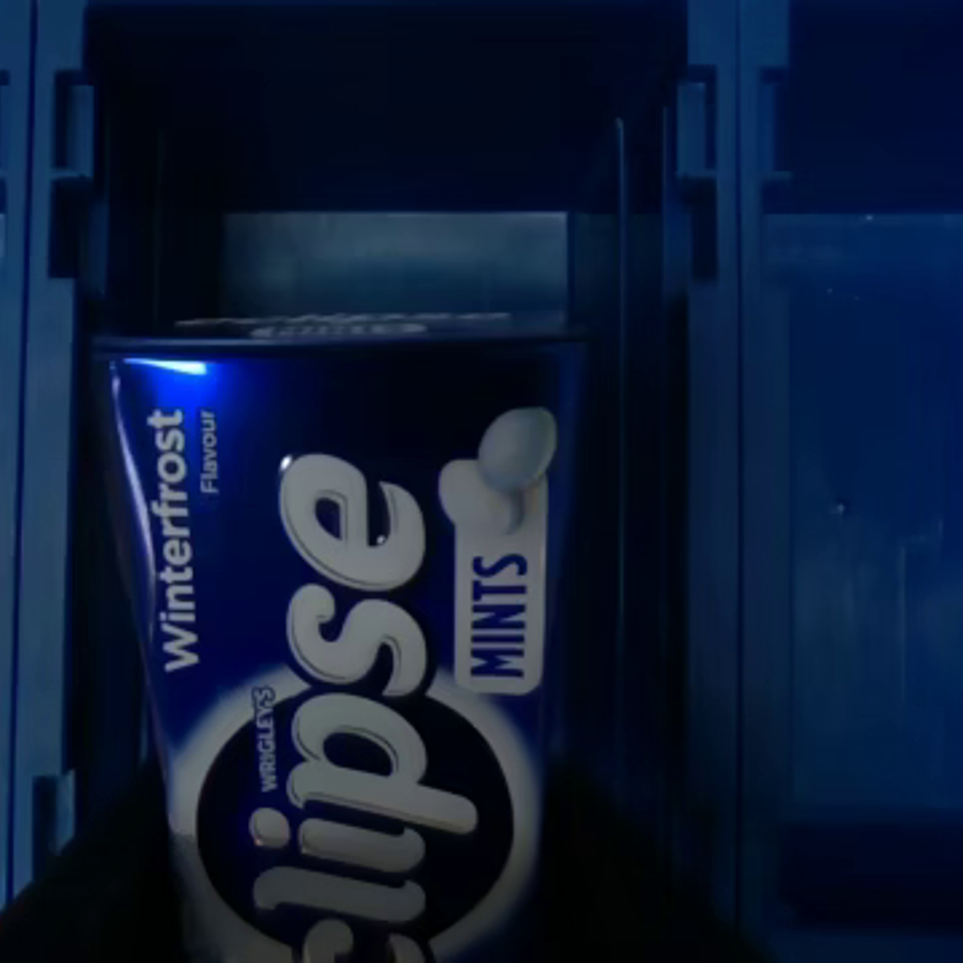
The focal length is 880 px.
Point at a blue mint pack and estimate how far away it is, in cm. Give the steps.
Pixel: (343, 445)
Edge pixels: (143, 639), (552, 639)
Apparent size = 552 - 143 = 409 px
Real size ≈ 3.1 cm
Distance = focal length * real size / apparent size = 880 * 3.1 / 409 = 6.7 cm
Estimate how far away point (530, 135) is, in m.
0.162
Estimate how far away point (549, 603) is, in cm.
6.6
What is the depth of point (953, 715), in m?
0.191
